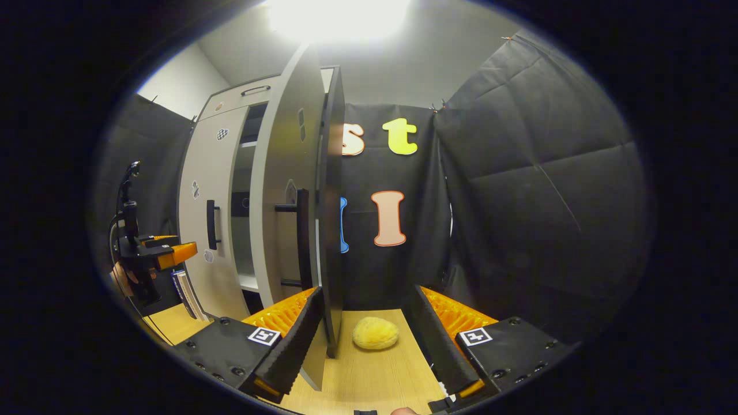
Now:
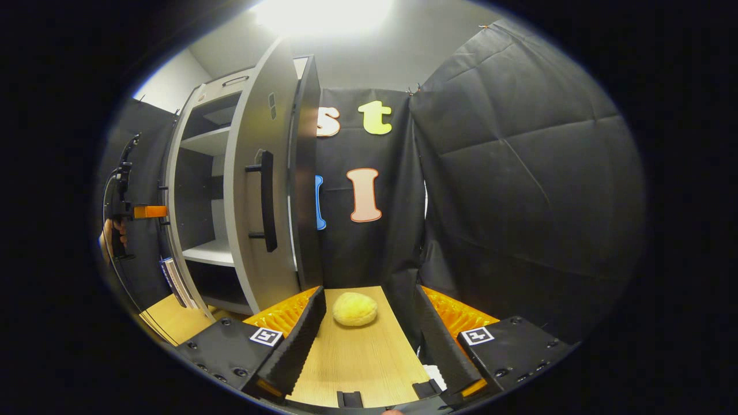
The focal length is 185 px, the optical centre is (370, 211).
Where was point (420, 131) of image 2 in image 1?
[447, 152]
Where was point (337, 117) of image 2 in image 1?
[361, 135]
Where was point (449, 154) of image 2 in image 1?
[480, 178]
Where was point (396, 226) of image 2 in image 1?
[420, 250]
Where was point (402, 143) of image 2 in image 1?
[428, 165]
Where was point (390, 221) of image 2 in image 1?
[413, 245]
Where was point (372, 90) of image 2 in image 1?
[396, 106]
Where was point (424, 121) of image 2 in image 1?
[451, 142]
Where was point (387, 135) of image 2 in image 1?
[413, 155]
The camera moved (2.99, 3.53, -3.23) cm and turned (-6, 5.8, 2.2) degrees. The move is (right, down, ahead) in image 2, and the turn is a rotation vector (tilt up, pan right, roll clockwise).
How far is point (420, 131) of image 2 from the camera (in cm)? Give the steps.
In image 1: (447, 152)
Lens distortion: too large to triangulate
Estimated depth ≈ 91.4 cm
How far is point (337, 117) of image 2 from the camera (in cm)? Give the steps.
In image 1: (361, 135)
Lens distortion: too large to triangulate
Estimated depth ≈ 90.6 cm
